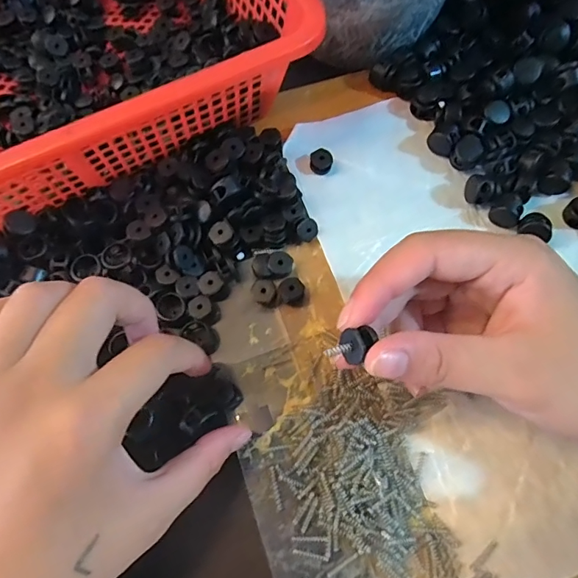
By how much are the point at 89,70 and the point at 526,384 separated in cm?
31.4

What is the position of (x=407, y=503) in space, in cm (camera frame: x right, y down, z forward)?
(5.4, 9.8, 20.8)

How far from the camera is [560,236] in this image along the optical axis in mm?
259

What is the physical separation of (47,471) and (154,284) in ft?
0.384

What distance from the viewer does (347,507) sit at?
0.204 m

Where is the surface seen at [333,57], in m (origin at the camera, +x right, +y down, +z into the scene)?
(0.030, -0.156, 0.306)

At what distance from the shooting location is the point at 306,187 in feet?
0.900

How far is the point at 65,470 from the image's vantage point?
14.8 centimetres

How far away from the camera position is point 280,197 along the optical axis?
254 millimetres

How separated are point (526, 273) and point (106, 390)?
15.8 cm

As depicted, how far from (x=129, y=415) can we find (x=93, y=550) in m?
0.046

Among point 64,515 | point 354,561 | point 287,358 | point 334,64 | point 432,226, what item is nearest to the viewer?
point 64,515

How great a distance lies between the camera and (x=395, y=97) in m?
0.298

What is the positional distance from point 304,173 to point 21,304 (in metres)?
0.172

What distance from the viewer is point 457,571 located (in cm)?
20.2

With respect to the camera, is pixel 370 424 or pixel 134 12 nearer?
pixel 370 424

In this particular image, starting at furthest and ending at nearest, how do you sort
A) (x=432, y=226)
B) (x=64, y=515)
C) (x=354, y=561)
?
1. (x=432, y=226)
2. (x=354, y=561)
3. (x=64, y=515)

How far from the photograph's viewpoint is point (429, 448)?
222 millimetres

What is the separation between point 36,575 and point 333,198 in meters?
0.223

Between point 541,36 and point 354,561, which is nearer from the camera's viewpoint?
point 354,561

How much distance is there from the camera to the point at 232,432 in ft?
0.699

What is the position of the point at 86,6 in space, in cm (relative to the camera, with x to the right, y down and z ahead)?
(-14.6, -20.3, 32.6)

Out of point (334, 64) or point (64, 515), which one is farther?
point (334, 64)
